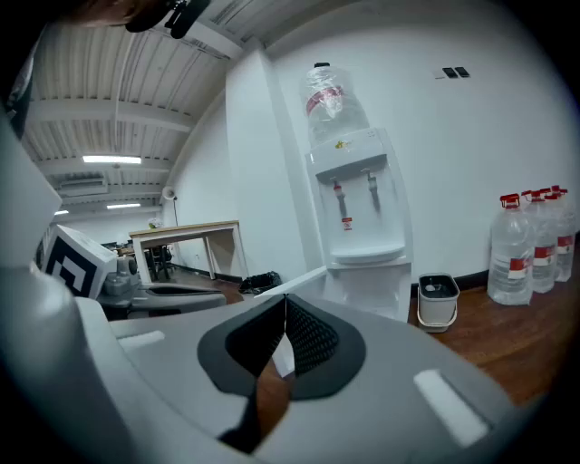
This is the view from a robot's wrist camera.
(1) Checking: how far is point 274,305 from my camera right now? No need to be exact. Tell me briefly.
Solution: The distance between the lens and point 274,305 is 0.09 metres.
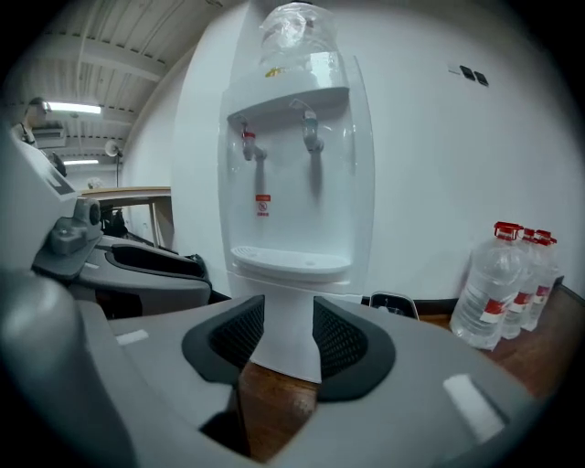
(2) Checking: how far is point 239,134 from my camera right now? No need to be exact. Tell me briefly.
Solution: The distance between the lens and point 239,134 is 0.24 metres.
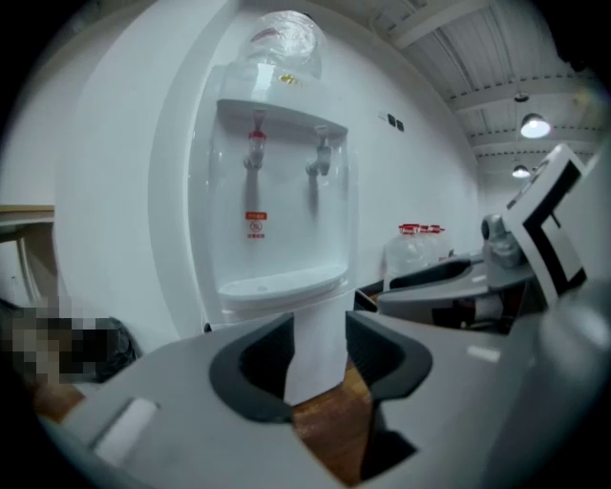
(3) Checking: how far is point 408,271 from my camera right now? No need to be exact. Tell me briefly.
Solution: The distance between the lens and point 408,271 is 0.72 metres.
